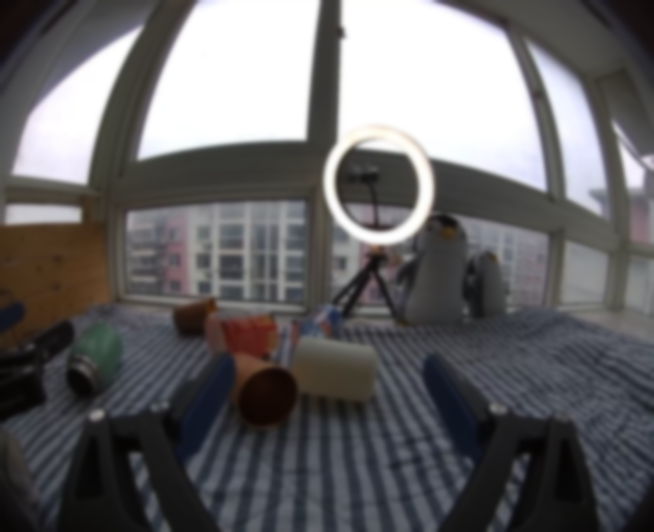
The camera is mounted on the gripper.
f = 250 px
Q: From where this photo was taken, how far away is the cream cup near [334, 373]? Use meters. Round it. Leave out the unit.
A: 0.27
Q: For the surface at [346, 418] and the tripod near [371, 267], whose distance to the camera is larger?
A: tripod near [371, 267]
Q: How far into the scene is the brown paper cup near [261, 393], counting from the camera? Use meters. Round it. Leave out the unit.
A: 0.26
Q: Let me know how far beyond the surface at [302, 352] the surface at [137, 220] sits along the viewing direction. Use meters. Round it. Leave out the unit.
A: 0.36
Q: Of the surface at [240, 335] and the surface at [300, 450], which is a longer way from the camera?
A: surface at [240, 335]
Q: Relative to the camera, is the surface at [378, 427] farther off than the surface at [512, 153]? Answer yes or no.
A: No
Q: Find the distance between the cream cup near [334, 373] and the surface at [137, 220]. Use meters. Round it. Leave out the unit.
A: 0.79
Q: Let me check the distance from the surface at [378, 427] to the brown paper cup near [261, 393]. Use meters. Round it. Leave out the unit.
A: 0.13
